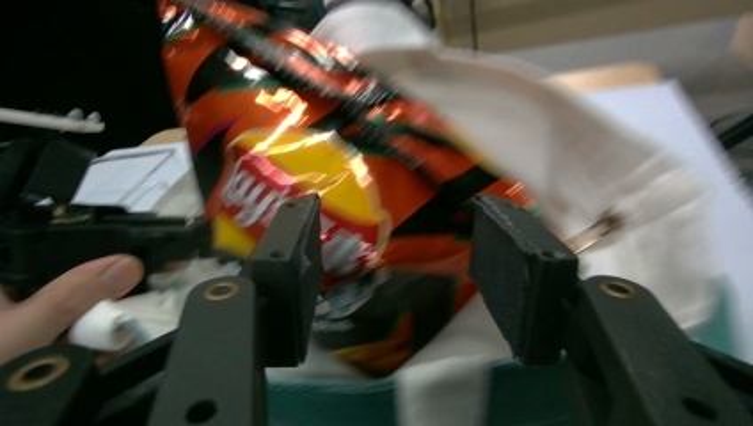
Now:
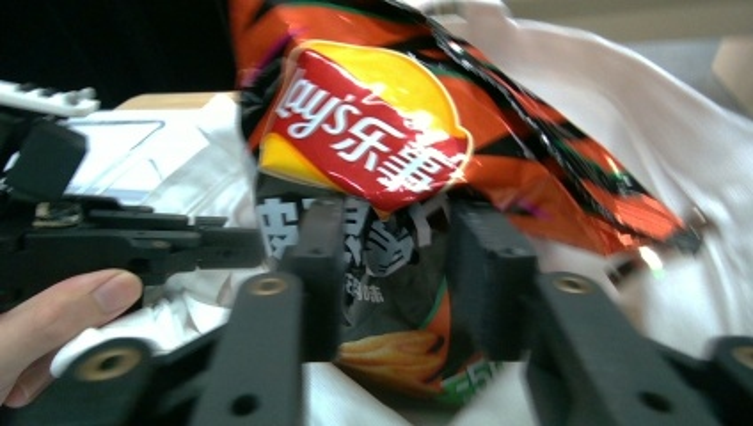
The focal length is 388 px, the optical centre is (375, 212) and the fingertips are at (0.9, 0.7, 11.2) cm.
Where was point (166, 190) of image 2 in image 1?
[171, 198]
